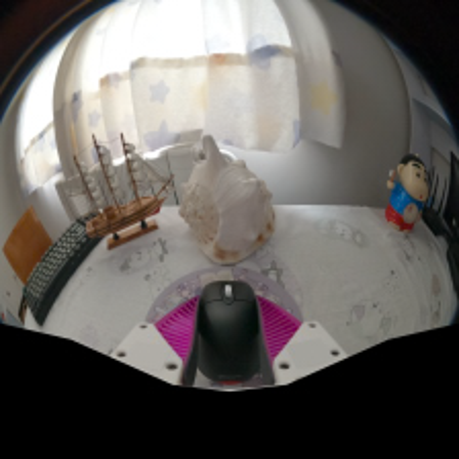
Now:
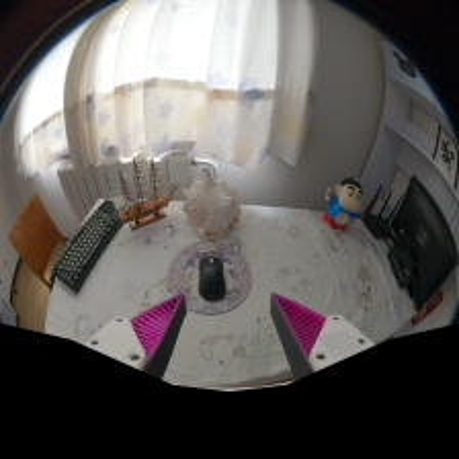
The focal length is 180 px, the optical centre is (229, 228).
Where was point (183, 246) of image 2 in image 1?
[176, 277]
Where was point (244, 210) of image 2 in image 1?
[282, 211]
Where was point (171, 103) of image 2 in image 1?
[165, 84]
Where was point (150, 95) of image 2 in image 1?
[137, 76]
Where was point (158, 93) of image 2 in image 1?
[148, 73]
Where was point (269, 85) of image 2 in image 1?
[283, 41]
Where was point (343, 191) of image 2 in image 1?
[408, 172]
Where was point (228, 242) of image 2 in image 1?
[258, 268]
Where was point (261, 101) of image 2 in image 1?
[279, 58]
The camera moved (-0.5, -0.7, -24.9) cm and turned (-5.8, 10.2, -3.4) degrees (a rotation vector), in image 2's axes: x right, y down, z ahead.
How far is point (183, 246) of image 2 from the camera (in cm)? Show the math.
Same point in image 1: (176, 277)
Lens distortion: small
Without the rotation = (176, 277) rotated by (5.8, -10.2, 3.4) degrees = (138, 256)
Parallax in x = 138 − 183 = -45 px
Pixels from centre = 138 − 229 = -91 px
Depth = (focal length × move right − pixels from centre × move ahead) ÷ parallax = (180 × (-0.5) − (-91) × (-24.9)) ÷ (-45) = (-90 − 2265.9) ÷ (-45) = -2355.9 ÷ (-45) = 52.4 cm
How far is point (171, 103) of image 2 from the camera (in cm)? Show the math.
Same point in image 1: (165, 84)
Lens distortion: too large to triangulate
Depth by eye ≈ 55.9 cm
